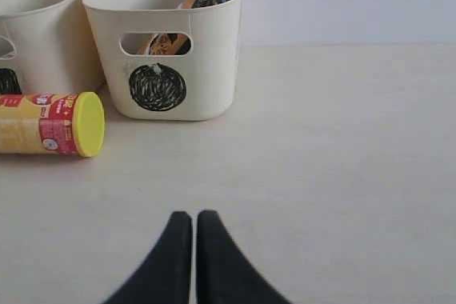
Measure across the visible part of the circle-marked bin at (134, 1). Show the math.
Real span ≈ 16.1 cm
Opposite edges: (95, 39), (238, 39)
Span in the image = 238 - 95 = 143 px
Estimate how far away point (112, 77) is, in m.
0.465
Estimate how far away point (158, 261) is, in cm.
8.6
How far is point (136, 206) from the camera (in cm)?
37.6
